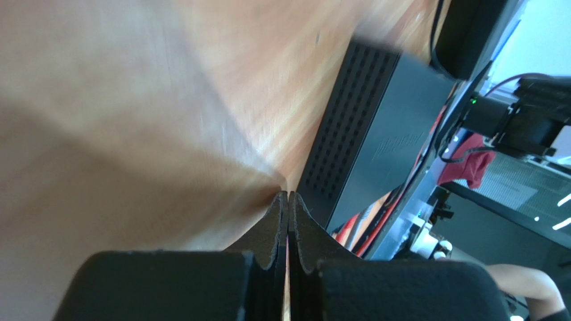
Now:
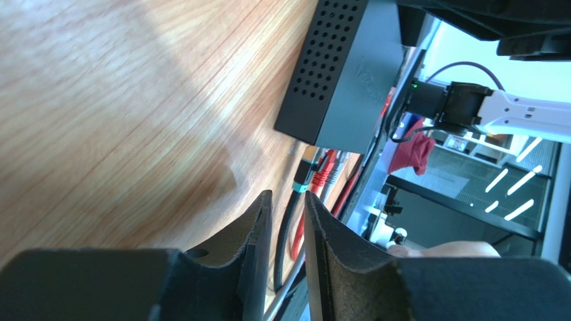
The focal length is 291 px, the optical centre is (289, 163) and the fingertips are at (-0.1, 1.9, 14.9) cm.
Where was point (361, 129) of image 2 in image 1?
[393, 172]
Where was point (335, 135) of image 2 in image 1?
[356, 199]
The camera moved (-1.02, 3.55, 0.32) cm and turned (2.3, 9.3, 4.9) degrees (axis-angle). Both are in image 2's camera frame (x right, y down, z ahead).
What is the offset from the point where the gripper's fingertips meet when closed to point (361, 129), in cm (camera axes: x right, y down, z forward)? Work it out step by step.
In image 1: (393, 172)
Lens distortion: small
With the camera's turn undone = (393, 172) rotated by (-2.3, -9.3, -4.9) degrees = (343, 176)
Shift in y = 176 - 129 = 47 px
Pixels from centre = 176 - 163 = 13 px
Depth = (focal length * move down - pixels from centre * move ahead) / shift = (291 * 3.55 - 13 * 0.32) / 47 = (1033.05 - 4.16) / 47 = 1028.89 / 47 = 21.9 cm
Right of the camera = (x - centre x) * depth / focal length = (361 - 289) * 21.9 / 291 = 5.4 cm
Down from the camera = (y - centre y) * depth / focal length = (129 - 163) * 21.9 / 291 = -2.6 cm
Offset = (right, down, depth) - fingertips = (5.4, -2.6, 21.9) - (-0.1, 1.9, 14.9) = (5.5, -4.5, 7.0) cm
If I closed now, would that point be between the fingertips? no
